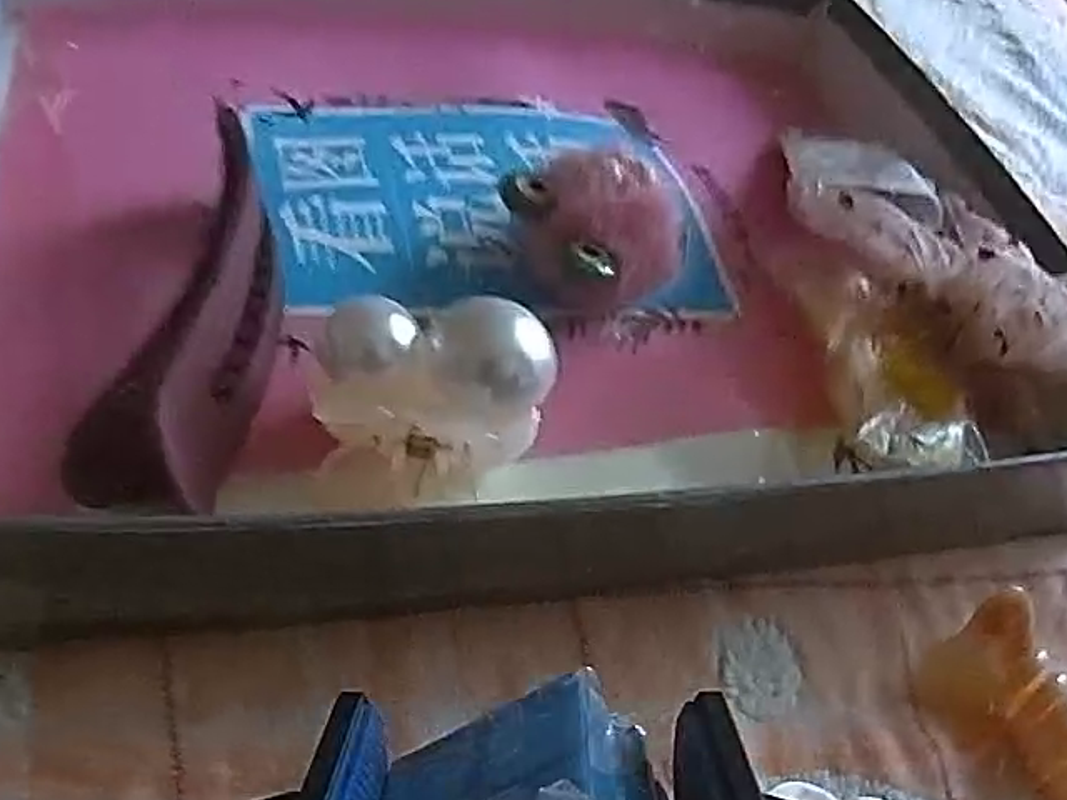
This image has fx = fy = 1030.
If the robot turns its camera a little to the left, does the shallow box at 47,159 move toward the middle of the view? yes
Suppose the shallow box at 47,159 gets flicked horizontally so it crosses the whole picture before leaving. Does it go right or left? right
